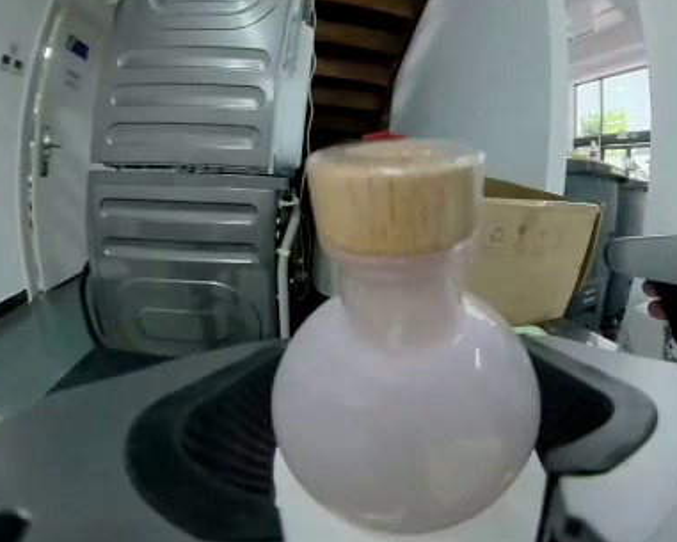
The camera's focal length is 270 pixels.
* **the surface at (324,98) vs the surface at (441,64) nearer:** the surface at (441,64)
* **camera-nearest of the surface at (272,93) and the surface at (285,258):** the surface at (272,93)
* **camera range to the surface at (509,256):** 44.3 centimetres
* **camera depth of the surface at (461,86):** 102.1 centimetres
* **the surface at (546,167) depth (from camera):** 62.6 centimetres
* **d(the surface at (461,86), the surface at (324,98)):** 121.5 centimetres
